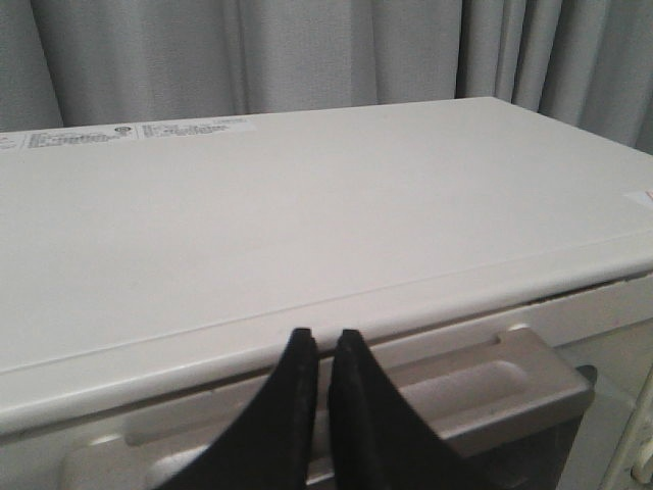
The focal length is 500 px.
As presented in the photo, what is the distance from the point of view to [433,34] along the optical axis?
1.705 feet

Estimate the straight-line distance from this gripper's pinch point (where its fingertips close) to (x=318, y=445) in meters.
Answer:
0.020

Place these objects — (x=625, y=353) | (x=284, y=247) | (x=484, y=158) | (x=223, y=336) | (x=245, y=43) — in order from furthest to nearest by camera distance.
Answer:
(x=245, y=43) > (x=484, y=158) > (x=625, y=353) > (x=284, y=247) > (x=223, y=336)

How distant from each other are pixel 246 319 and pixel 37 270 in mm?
67

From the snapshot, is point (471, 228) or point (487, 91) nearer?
point (471, 228)

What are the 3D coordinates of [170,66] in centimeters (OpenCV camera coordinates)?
(-12.4, -12.5, 40.1)

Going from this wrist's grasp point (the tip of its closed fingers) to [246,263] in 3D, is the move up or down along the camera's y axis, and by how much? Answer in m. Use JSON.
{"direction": "up", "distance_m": 0.021}

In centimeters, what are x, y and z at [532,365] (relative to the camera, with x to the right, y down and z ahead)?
(5.8, 4.0, 14.4)

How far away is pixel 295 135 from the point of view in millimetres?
272

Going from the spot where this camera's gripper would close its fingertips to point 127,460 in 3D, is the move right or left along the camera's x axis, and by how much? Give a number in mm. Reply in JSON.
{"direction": "left", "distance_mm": 44}

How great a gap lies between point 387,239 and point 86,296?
0.310 ft

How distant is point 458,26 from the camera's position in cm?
52.5

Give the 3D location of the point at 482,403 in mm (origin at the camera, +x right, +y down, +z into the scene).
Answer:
(40, 47, 132)

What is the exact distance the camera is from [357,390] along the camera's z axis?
0.085 metres

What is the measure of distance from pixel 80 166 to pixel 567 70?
1.869 feet

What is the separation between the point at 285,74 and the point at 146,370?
38.0cm

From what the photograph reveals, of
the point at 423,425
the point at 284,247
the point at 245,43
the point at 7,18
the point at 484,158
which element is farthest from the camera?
the point at 245,43

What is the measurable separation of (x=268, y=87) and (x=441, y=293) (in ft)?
1.185

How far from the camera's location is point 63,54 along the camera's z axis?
399 mm

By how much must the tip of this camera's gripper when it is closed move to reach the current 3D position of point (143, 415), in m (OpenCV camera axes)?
(-0.042, 0.011, 0.002)

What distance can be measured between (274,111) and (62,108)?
178 mm

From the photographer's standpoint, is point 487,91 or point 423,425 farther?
point 487,91

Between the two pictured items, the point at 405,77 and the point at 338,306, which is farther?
the point at 405,77

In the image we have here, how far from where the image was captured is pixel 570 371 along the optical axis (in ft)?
0.473

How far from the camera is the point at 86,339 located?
12.3 centimetres

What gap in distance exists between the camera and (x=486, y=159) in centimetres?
24.8

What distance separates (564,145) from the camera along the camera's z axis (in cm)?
27.1
